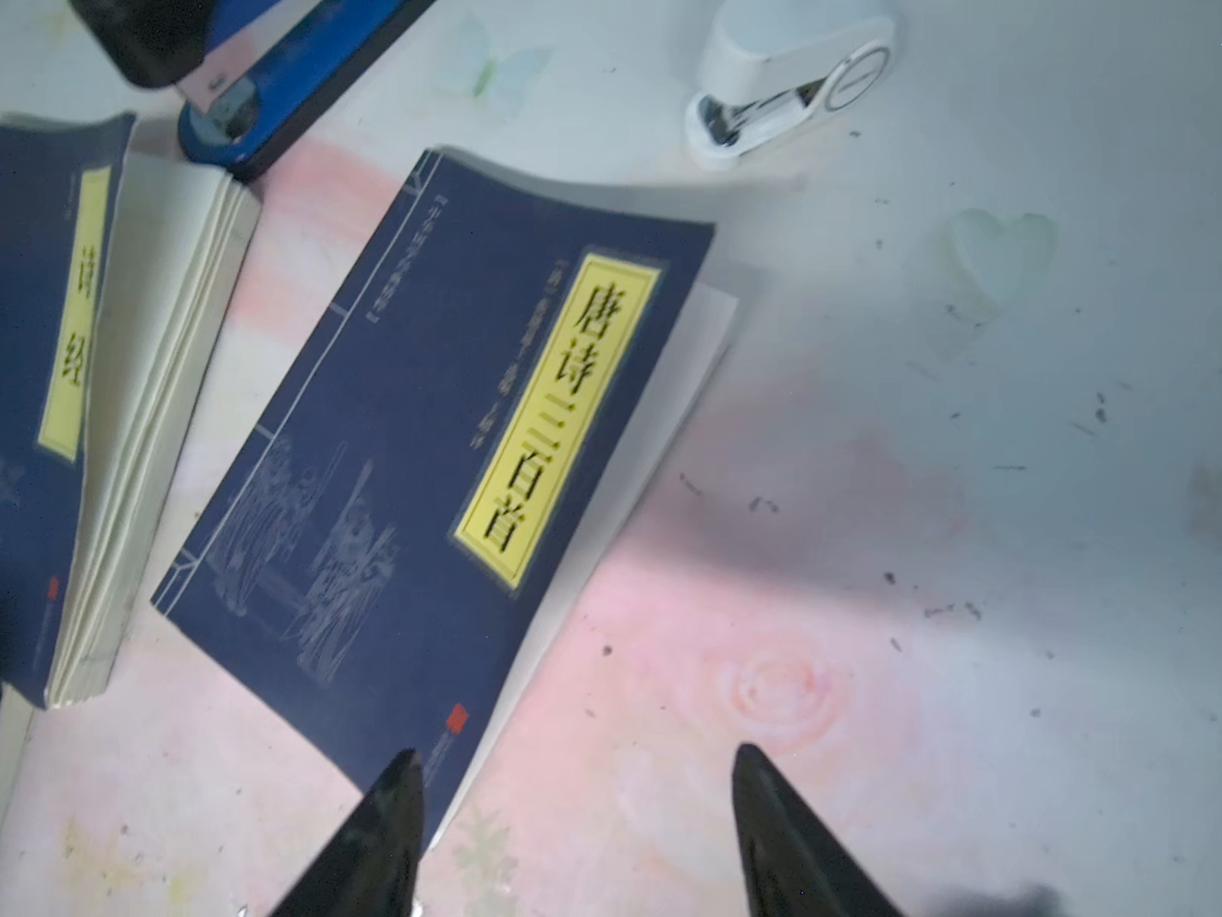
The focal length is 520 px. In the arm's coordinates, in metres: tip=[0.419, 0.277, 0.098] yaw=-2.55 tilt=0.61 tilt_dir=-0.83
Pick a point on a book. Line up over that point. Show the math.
Book: at (443, 466)
Spot straight below the gripper: (584, 662)
Gap right in the picture ≈ -0.049 m
Gap up in the picture ≈ 0.062 m
Picture right, in the arm's axes = (cos(yaw), sin(yaw)) = (cos(-2.55), sin(-2.55)) = (-0.830, -0.558)
Picture up, in the arm's axes = (-sin(yaw), cos(yaw)) = (0.558, -0.830)
Move = gap right × picture right + gap up × picture up = -0.049 × (-0.830, -0.558) + 0.062 × (0.558, -0.830) = (0.075, -0.024) m
New position = tip + move = (0.419, 0.277) + (0.075, -0.024) = (0.494, 0.253) m
Length of the move = √(0.075² + (-0.024)²) = 0.079 m
Already lined up (within 0.02 m)? 0.079 ≥ 0.02, so no
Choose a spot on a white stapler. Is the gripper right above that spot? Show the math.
White stapler: at (794, 59)
Spot straight below the gripper: (584, 662)
Gap right in the picture ≈ 0.066 m
Gap up in the picture ≈ 0.174 m
Picture right, in the arm's axes = (cos(yaw), sin(yaw)) = (cos(-2.55), sin(-2.55)) = (-0.830, -0.558)
Picture up, in the arm's axes = (-sin(yaw), cos(yaw)) = (0.558, -0.830)
Move = gap right × picture right + gap up × picture up = 0.066 × (-0.830, -0.558) + 0.174 × (0.558, -0.830) = (0.042, -0.181) m
New position = tip + move = (0.419, 0.277) + (0.042, -0.181) = (0.461, 0.096) m
Length of the move = √(0.042² + (-0.181)²) = 0.186 m
Lined up (within 0.02 m)? 0.186 ≥ 0.02, so no
